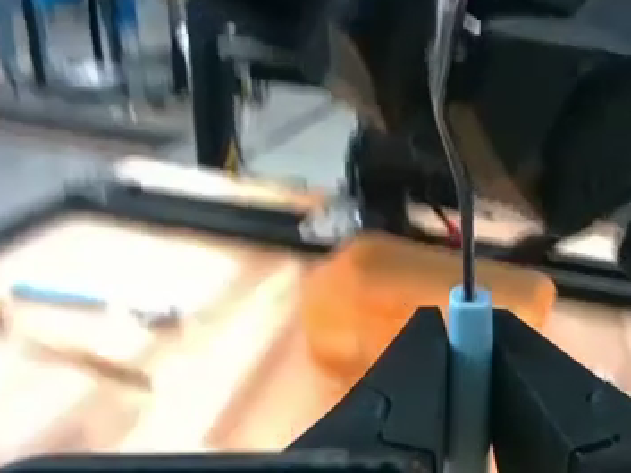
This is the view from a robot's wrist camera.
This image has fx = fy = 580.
distance camera to the spoon at (467, 381):
8.5cm
distance from camera to point (622, 0):
11.8cm
depth of point (215, 207):
71.7cm
Distance (point (90, 22), the spoon at (467, 381)):
491.3cm
nearest to cam (point (610, 397)|point (328, 340)):
point (610, 397)
viewer distance to point (161, 79):
453.4cm
point (274, 365) observed depth:
47.2cm
lens-to-point (90, 22) distance:
445.1cm
